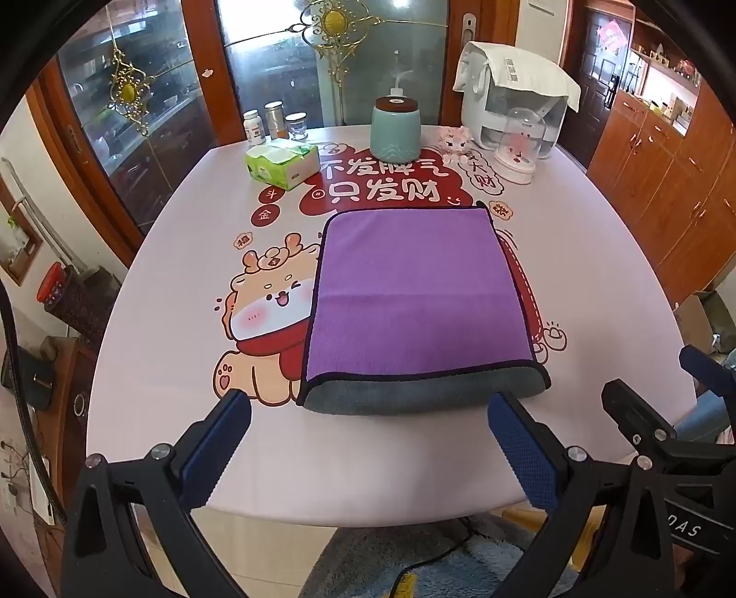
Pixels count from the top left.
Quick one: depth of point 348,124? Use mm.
Looks like 737 millimeters.

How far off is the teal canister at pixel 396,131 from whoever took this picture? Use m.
Around 0.482 meters.

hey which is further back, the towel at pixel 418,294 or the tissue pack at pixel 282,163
The tissue pack is deeper.

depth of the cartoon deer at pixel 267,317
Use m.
Somewhere near 0.364 meters.

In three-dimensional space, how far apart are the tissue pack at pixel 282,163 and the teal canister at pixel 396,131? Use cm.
That's roughly 23.5 centimeters.

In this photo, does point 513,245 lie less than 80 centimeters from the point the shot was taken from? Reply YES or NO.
YES.

